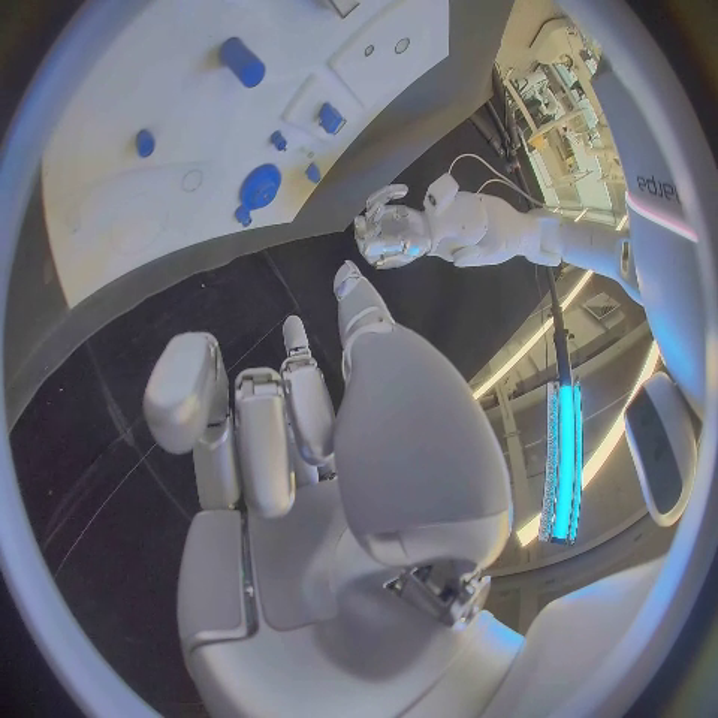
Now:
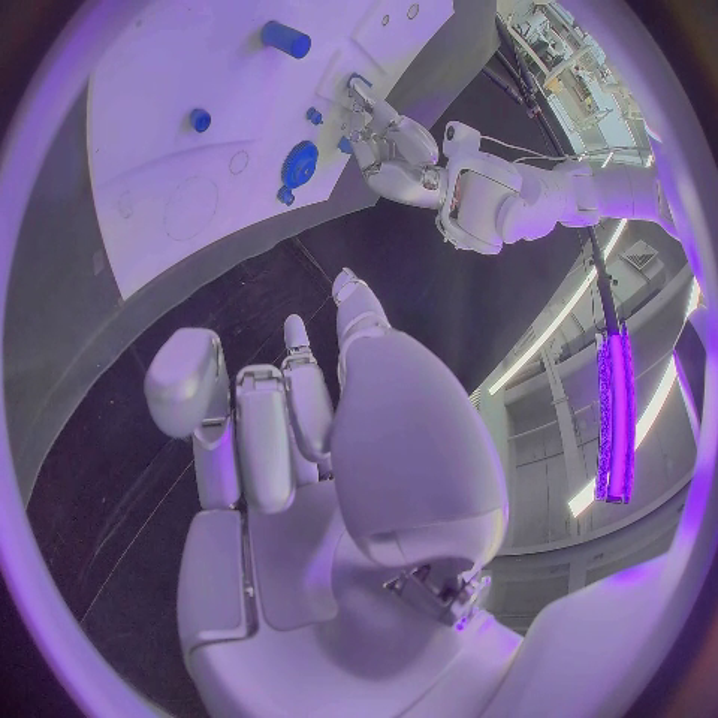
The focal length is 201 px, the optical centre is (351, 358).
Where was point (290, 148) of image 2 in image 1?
[250, 171]
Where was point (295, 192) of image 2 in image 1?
[253, 213]
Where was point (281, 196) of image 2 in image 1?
[238, 216]
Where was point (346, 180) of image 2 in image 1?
[312, 205]
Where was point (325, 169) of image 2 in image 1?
[289, 194]
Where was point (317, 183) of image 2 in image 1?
[279, 206]
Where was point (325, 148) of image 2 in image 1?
[289, 174]
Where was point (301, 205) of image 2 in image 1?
[260, 226]
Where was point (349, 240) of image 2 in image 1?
[314, 260]
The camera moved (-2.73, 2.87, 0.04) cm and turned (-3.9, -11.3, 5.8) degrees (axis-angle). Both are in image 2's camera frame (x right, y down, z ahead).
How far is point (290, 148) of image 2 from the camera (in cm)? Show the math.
In image 1: (250, 171)
Lens distortion: too large to triangulate
Depth by eye ≈ 20.0 cm
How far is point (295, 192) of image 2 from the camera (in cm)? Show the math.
In image 1: (253, 213)
Lens distortion: too large to triangulate
Depth by eye ≈ 28.6 cm
